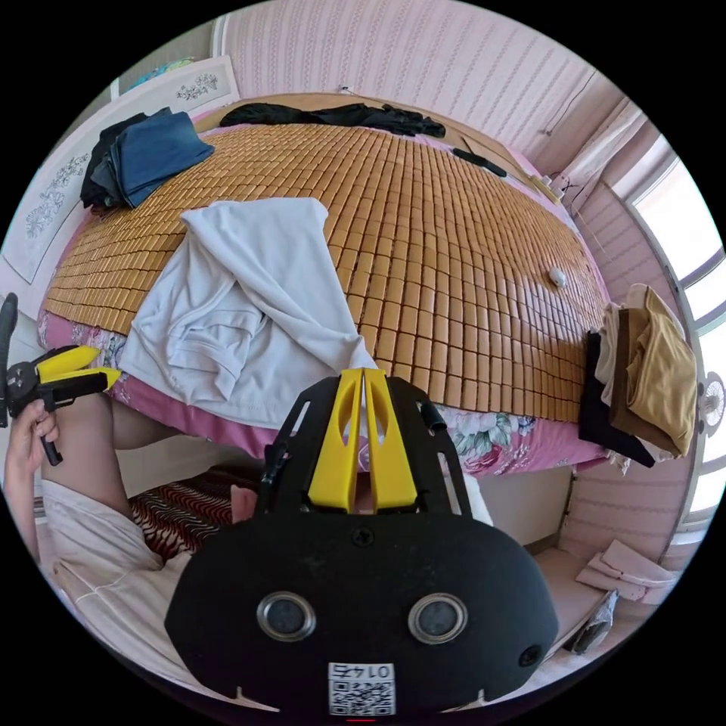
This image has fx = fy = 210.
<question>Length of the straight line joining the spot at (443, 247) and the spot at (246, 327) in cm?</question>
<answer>35.0</answer>
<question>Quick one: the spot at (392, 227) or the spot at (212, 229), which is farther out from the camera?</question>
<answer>spot at (392, 227)</answer>
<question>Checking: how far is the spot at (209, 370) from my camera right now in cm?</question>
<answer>21.6</answer>
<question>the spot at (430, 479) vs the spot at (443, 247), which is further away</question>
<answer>spot at (443, 247)</answer>
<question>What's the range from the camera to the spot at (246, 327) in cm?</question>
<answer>22.8</answer>
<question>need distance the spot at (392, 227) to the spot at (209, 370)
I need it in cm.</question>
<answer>36.8</answer>
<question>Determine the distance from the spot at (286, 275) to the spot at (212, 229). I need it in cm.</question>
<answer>14.7</answer>
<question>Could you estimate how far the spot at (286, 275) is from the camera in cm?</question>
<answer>25.7</answer>
